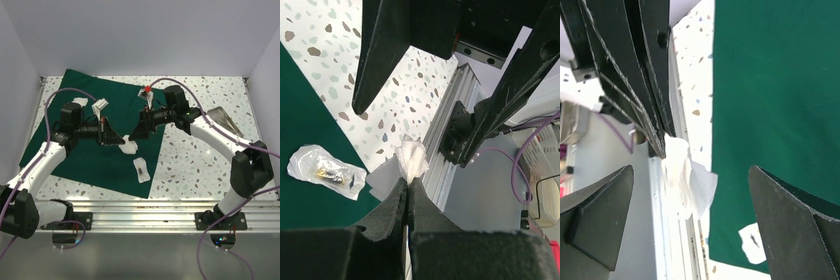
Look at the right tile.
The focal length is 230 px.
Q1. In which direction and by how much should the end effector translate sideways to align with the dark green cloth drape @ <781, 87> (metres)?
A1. Right 0.139 metres

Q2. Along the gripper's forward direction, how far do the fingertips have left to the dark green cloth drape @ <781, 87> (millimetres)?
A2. 211 millimetres

